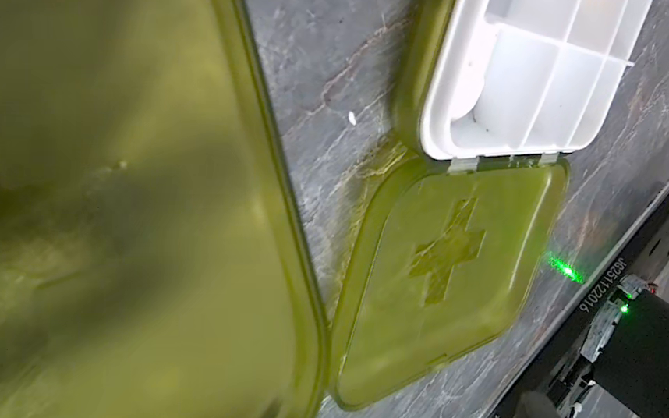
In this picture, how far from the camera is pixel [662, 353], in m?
0.274 meters
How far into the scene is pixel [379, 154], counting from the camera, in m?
0.129 meters
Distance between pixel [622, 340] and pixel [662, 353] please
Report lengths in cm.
2.1 centimeters
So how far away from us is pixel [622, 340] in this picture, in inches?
11.4 inches
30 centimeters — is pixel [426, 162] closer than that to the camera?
yes
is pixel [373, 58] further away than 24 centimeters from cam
no
